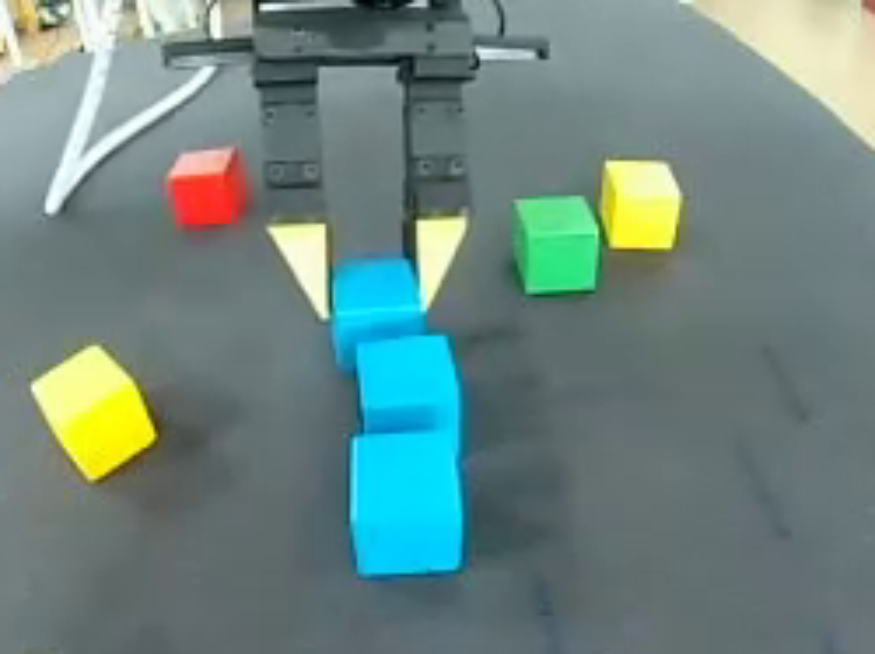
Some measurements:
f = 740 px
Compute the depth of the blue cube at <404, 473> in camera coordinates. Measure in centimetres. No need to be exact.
20 cm
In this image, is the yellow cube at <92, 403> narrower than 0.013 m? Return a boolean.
false
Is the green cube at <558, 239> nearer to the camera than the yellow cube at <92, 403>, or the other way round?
the yellow cube
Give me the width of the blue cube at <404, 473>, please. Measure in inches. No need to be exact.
1 in
